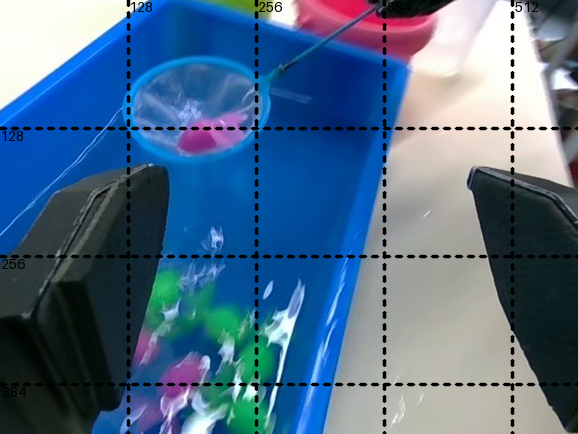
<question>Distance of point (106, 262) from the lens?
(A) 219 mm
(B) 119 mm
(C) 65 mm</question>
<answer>(C)</answer>
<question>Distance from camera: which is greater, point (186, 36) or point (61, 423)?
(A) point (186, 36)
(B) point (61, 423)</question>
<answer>(A)</answer>
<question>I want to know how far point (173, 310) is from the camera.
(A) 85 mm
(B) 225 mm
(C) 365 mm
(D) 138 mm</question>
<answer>(B)</answer>
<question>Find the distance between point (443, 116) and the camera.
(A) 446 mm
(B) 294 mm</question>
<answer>(A)</answer>
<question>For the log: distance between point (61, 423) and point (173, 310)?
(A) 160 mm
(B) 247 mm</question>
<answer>(A)</answer>
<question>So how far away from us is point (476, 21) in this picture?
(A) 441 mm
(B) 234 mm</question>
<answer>(A)</answer>
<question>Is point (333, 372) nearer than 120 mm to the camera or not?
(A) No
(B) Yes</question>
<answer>(A)</answer>
